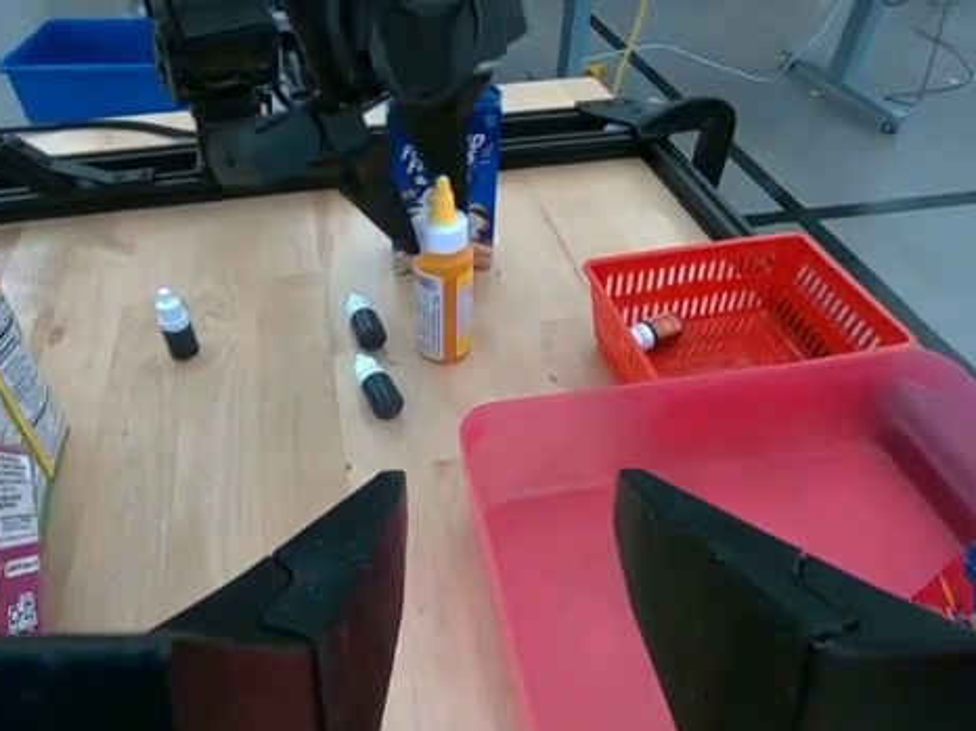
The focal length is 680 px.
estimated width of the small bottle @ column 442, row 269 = 3.4cm
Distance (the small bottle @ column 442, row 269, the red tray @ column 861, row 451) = 25.4cm
